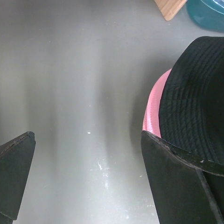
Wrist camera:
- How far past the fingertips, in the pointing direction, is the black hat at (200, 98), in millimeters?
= 60
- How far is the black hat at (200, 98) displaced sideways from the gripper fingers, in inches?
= right: 4.9
